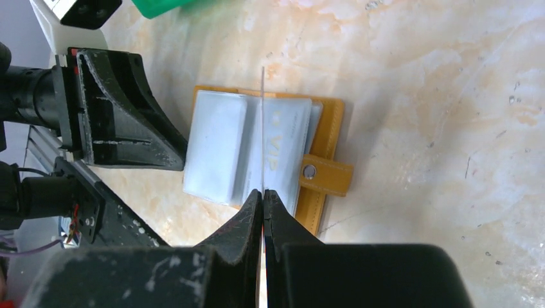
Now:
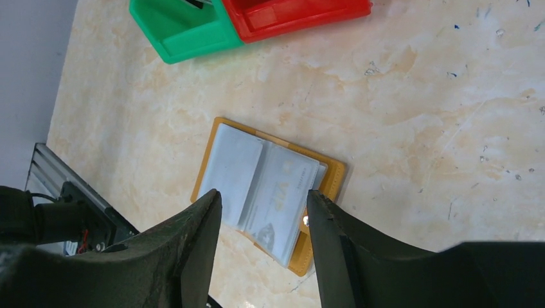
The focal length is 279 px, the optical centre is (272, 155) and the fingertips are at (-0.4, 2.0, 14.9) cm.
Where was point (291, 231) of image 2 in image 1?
[290, 188]
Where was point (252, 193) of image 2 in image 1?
[243, 159]
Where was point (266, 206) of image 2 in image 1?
[260, 168]
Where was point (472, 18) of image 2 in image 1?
out of view
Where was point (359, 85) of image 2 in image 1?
[359, 22]
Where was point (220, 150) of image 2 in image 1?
[200, 120]
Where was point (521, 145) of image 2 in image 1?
out of view
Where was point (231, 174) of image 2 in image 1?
[213, 144]
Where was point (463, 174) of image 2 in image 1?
[486, 121]
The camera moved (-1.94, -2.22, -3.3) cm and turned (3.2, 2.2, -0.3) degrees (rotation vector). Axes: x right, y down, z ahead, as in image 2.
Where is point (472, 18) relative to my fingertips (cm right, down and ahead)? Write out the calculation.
In image 1: out of view, so can't triangulate
Depth ≈ 19.0 cm
Right of the camera ≈ 13.8 cm
Down from the camera ≈ -9.5 cm
Offset = (right, down, depth) - fingertips = (13.8, -9.5, 19.0) - (-0.4, 2.0, 14.9) = (14.2, -11.5, 4.1) cm
Between the fingers? no
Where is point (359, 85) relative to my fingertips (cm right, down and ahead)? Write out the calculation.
In image 1: (359, 22)
Lens distortion: small
Without the rotation = (359, 22) rotated by (-3.2, -2.2, 0.3) degrees = (346, 42)
Disparity in y = 42 - 85 = -43 px
Pixels from centre = 42 - 155 = -113 px
Depth = (focal length × move down - pixels from centre × move ahead) / disparity = (279 × (-2.22) - (-113) × (-3.3)) / (-43) = (-619.38 - 372.9) / (-43) = -992.28 / (-43) = 23.1 cm
Right of the camera = (x - centre x) × depth / focal length = (359 - 272) × 23.1 / 279 = 7.2 cm
Down from the camera = (y - centre y) × depth / focal length = (85 - 155) × 23.1 / 279 = -5.8 cm
Offset = (right, down, depth) - fingertips = (7.2, -5.8, 23.1) - (-0.4, 2.0, 14.9) = (7.6, -7.8, 8.2) cm
Between the fingers? no
